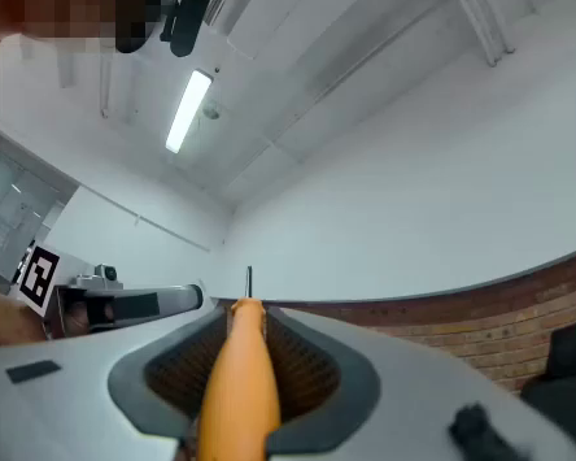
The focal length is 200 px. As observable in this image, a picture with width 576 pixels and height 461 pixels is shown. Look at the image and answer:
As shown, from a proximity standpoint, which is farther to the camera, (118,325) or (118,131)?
(118,131)

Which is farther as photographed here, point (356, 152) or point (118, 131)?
point (118, 131)

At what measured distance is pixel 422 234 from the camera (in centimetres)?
109.1

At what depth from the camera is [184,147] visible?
256.5 centimetres

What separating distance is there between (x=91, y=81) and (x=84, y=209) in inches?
81.76

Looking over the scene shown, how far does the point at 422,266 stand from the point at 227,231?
2990 millimetres

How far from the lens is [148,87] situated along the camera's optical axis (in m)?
1.835

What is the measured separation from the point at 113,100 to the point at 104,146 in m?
0.783

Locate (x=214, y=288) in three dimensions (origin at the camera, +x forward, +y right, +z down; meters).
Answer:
(2.736, -1.062, 0.893)

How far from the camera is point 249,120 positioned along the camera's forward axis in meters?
2.200

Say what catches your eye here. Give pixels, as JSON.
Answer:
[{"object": "screwdriver", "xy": [238, 394]}]

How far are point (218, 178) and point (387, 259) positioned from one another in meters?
2.852

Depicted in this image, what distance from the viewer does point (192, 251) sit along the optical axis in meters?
2.868

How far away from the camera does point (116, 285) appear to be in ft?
0.579

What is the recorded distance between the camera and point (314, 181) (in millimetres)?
2127

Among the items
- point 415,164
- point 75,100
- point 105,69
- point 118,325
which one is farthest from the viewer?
point 75,100

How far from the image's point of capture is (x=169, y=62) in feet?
5.169

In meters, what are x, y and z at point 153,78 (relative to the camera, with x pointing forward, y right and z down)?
(1.730, -1.684, -2.015)
